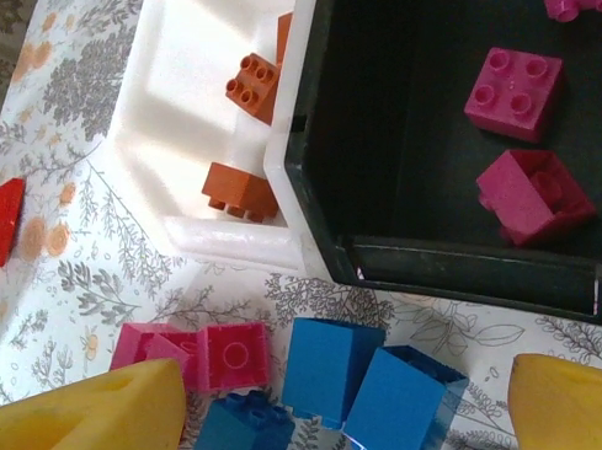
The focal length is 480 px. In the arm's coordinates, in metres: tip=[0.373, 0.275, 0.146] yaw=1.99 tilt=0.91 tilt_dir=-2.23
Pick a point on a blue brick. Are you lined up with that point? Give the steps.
Blue brick: at (406, 401)
Where the gripper would land, going straight down: (507, 369)
Error right in the image ≈ -0.033 m
Error up in the image ≈ -0.010 m
Image right, in the arm's axes = (cos(yaw), sin(yaw)) = (cos(1.99), sin(1.99)) = (-0.407, 0.913)
Image up, in the arm's axes = (-sin(yaw), cos(yaw)) = (-0.913, -0.407)
Move = error right × image right + error up × image up = -0.033 × (-0.407, 0.913) + (-0.010) × (-0.913, -0.407) = (0.023, -0.026) m
Target = tip + move = (0.373, 0.275) + (0.023, -0.026) = (0.396, 0.249) m
Length of the move = √(0.023² + (-0.026)²) = 0.035 m
Lined up (within 0.02 m)? 0.035 ≥ 0.02, so no
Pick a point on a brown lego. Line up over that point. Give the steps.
Brown lego: at (236, 192)
Where the gripper would land, going straight down: (507, 369)
Error right in the image ≈ -0.120 m
Error up in the image ≈ 0.092 m
Image right, in the arm's axes = (cos(yaw), sin(yaw)) = (cos(1.99), sin(1.99)) = (-0.407, 0.913)
Image up, in the arm's axes = (-sin(yaw), cos(yaw)) = (-0.913, -0.407)
Move = error right × image right + error up × image up = -0.120 × (-0.407, 0.913) + 0.092 × (-0.913, -0.407) = (-0.035, -0.147) m
Target = tip + move = (0.373, 0.275) + (-0.035, -0.147) = (0.338, 0.128) m
Length of the move = √((-0.035)² + (-0.147)²) = 0.151 m
Lined up to begin with (within 0.02 m)? 0.151 ≥ 0.02, so no
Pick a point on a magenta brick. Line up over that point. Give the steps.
Magenta brick: at (516, 89)
Where the gripper would land, going straight down: (507, 369)
Error right in the image ≈ 0.023 m
Error up in the image ≈ 0.111 m
Image right, in the arm's axes = (cos(yaw), sin(yaw)) = (cos(1.99), sin(1.99)) = (-0.407, 0.913)
Image up, in the arm's axes = (-sin(yaw), cos(yaw)) = (-0.913, -0.407)
Move = error right × image right + error up × image up = 0.023 × (-0.407, 0.913) + 0.111 × (-0.913, -0.407) = (-0.111, -0.024) m
Target = tip + move = (0.373, 0.275) + (-0.111, -0.024) = (0.262, 0.251) m
Length of the move = √((-0.111)² + (-0.024)²) = 0.114 m
Lined up to begin with (within 0.02 m)? 0.114 ≥ 0.02, so no
